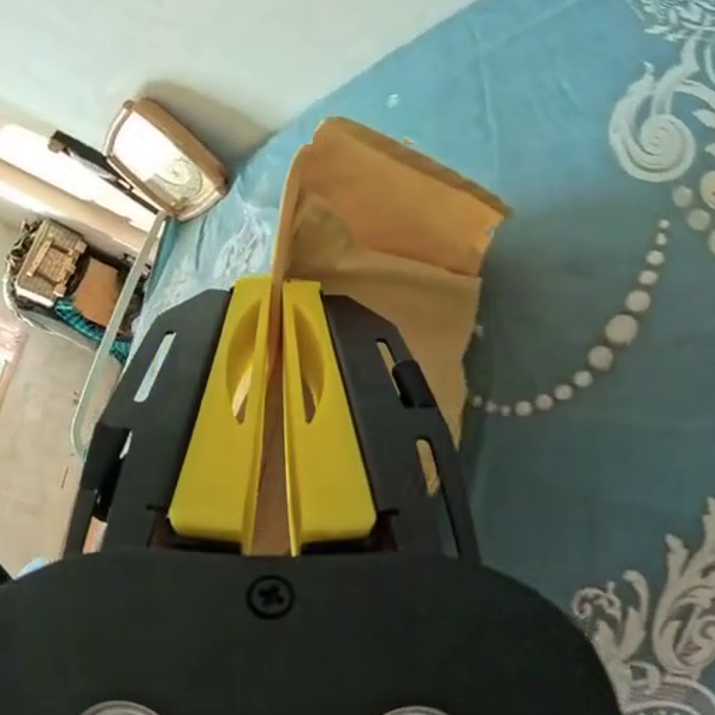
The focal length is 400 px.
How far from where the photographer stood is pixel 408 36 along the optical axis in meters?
0.57

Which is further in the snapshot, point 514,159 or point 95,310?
point 95,310

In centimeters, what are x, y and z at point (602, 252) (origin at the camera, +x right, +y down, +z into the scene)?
(20.3, -7.5, 28.9)

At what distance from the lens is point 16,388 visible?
101.50 inches

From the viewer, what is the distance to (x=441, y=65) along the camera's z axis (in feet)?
1.60

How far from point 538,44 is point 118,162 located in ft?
4.37

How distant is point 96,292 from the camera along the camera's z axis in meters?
2.45

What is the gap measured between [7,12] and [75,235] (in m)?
2.00

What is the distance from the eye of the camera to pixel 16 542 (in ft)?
8.58

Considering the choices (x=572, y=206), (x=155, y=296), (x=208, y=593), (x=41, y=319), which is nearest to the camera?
(x=208, y=593)

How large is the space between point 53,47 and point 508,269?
49.19 inches

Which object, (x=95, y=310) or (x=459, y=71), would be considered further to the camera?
(x=95, y=310)

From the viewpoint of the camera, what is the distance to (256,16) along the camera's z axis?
0.57 metres

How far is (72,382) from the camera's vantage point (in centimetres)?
291.3

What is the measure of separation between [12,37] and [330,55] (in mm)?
966

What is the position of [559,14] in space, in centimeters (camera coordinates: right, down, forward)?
(27.9, -39.6, 34.3)

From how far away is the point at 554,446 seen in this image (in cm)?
28.0

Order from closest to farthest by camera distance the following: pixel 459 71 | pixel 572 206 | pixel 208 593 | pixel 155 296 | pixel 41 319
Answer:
pixel 208 593 → pixel 572 206 → pixel 459 71 → pixel 155 296 → pixel 41 319

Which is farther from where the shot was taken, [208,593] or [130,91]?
[130,91]

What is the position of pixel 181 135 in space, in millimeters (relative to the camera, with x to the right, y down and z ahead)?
(-481, -622, 922)

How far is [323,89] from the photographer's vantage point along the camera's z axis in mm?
750

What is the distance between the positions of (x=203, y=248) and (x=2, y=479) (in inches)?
132.66

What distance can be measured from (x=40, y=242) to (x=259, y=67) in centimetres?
231.3
